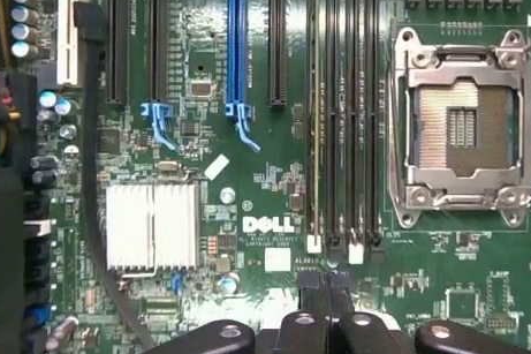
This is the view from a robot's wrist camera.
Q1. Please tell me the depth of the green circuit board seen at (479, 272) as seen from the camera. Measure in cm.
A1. 23.5 centimeters

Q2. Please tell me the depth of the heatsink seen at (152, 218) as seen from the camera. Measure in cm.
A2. 22.5 centimeters

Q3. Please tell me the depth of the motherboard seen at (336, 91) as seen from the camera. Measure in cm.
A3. 23.0 centimeters

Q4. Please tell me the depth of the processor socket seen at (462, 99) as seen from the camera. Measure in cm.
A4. 23.3 centimeters

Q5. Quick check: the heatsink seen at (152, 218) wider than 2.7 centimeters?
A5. yes

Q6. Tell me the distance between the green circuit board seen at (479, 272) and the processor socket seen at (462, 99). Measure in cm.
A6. 9.0 centimeters

